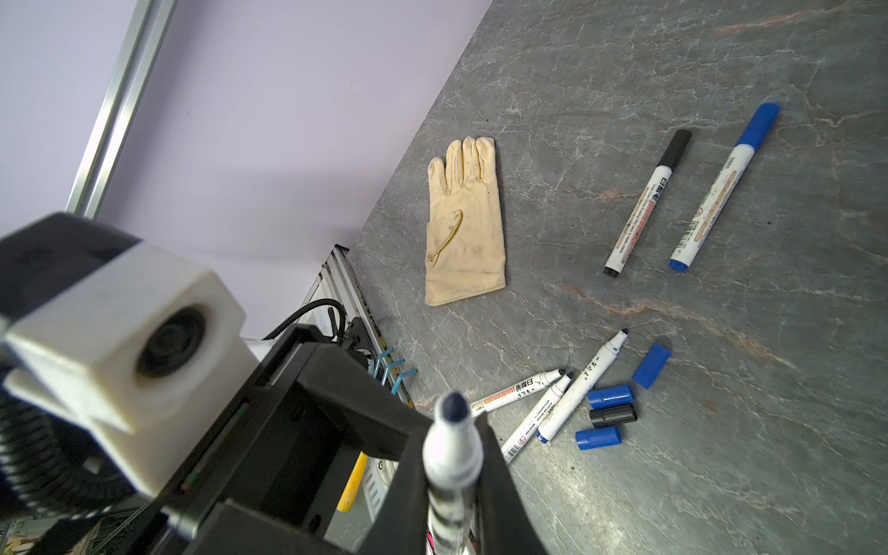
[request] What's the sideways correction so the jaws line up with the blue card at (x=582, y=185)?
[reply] not found
[request] Point to a cream glove.
[reply] (x=464, y=225)
